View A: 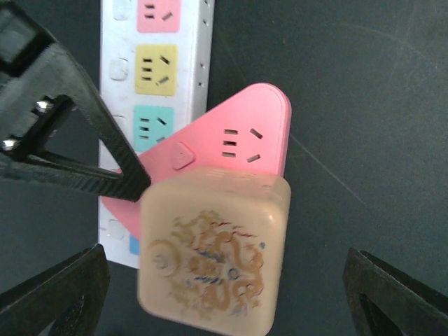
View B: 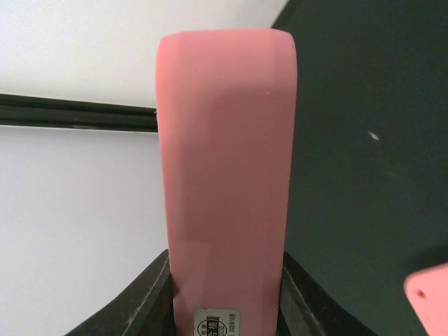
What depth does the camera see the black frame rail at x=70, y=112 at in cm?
38.1cm
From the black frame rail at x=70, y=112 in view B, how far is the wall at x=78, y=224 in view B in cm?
15.6cm
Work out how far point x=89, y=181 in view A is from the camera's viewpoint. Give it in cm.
13.7cm
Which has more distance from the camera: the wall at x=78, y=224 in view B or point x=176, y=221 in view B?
the wall at x=78, y=224 in view B
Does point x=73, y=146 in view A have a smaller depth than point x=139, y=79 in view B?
yep
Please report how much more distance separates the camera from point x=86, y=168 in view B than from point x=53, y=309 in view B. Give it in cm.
9.0cm
